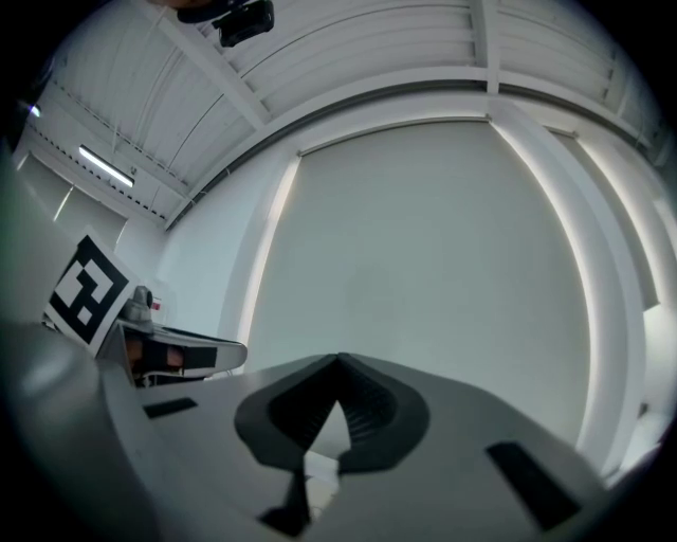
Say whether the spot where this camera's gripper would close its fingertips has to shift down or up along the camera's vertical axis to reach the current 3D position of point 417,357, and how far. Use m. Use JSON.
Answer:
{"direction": "down", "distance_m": 0.209}

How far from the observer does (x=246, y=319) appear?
27.62 inches

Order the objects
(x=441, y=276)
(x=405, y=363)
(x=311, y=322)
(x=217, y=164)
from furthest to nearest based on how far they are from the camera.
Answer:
(x=217, y=164) → (x=311, y=322) → (x=441, y=276) → (x=405, y=363)

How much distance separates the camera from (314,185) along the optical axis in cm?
91.8

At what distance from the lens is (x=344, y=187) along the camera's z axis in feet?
2.655

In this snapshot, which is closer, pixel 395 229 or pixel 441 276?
pixel 441 276

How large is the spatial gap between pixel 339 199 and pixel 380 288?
51.6 cm

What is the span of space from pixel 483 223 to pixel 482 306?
0.318 m

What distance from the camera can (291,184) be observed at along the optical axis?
1.035 m

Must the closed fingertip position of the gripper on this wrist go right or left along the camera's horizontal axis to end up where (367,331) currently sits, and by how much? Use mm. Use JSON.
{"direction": "right", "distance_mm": 99}

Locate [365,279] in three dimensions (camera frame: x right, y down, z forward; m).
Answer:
(0.094, 0.034, 0.576)

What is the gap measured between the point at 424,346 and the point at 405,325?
8.8 cm

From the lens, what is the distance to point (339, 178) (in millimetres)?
859

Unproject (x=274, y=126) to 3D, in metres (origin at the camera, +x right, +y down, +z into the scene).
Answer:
(-0.545, -1.211, 1.016)

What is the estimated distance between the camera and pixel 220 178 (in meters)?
1.506

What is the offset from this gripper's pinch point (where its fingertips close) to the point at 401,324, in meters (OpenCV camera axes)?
(0.203, 0.118, 0.368)

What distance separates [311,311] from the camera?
610 millimetres

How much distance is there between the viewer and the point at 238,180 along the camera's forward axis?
3.800ft

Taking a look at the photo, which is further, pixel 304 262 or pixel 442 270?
pixel 304 262

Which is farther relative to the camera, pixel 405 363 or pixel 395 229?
pixel 395 229

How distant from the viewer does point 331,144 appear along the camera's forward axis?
1070 millimetres

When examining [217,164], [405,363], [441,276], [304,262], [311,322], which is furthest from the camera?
[217,164]

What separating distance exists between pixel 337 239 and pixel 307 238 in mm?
169

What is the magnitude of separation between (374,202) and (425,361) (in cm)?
65.6

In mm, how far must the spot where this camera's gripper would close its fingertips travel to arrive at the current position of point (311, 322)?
517

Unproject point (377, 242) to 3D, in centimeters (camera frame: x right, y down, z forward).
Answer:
(14.7, -10.9, 61.3)

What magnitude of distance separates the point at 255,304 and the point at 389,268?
0.653 m
